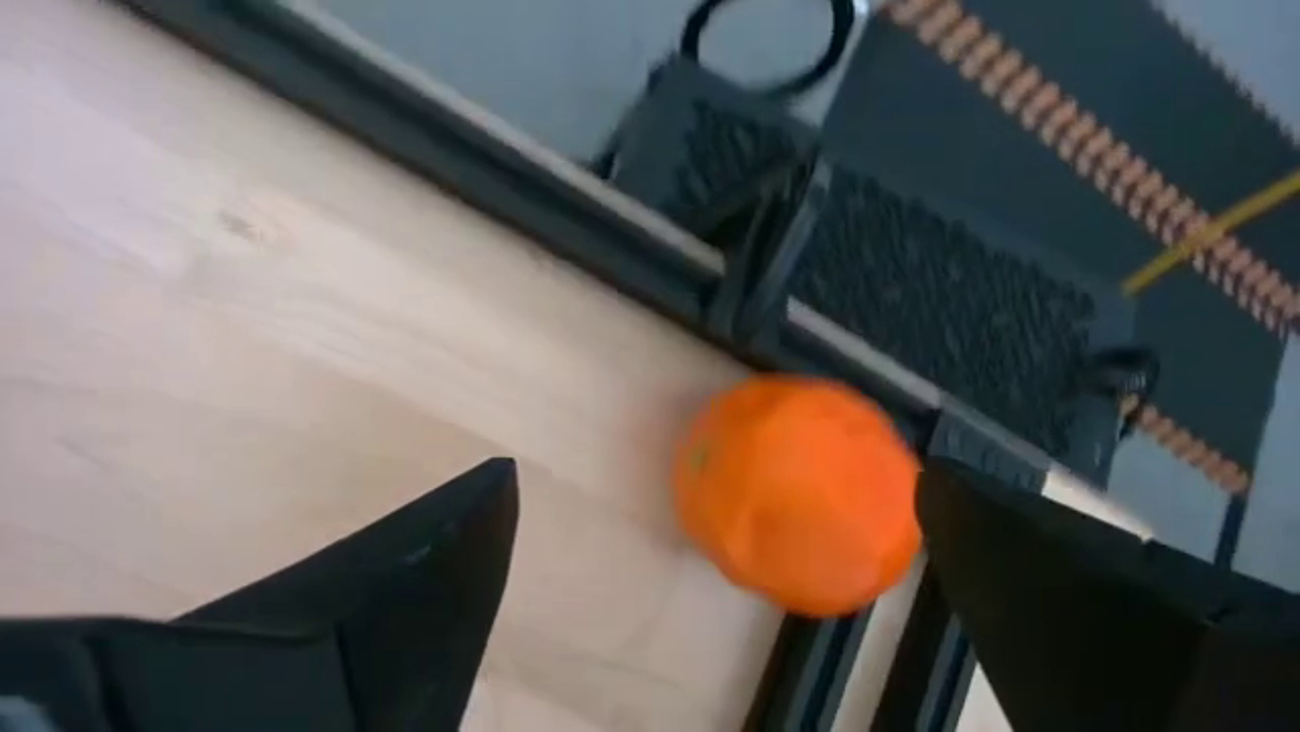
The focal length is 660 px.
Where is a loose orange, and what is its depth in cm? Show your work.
Position in the image: (799, 495)
Edges: (711, 400), (895, 585)
Size in pixels = sqrt((895 - 711)**2 + (585 - 400)**2) = 261 px
True size ~ 7.7 cm
Depth = focal length * true size / size in pixels = 660 * 7.7 / 261 = 19.5 cm
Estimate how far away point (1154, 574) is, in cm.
6.4
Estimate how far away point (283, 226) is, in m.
0.194
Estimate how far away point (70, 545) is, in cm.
17.2
